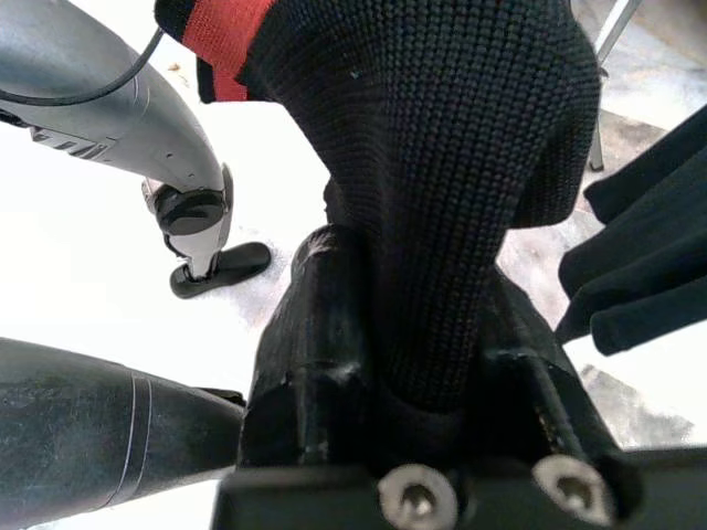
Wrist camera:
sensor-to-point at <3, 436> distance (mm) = 204
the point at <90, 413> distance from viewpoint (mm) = 244
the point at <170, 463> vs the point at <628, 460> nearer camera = point at <628, 460>
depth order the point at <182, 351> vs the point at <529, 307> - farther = point at <182, 351>
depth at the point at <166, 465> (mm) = 291
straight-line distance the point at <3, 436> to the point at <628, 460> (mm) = 251
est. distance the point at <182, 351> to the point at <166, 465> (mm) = 508
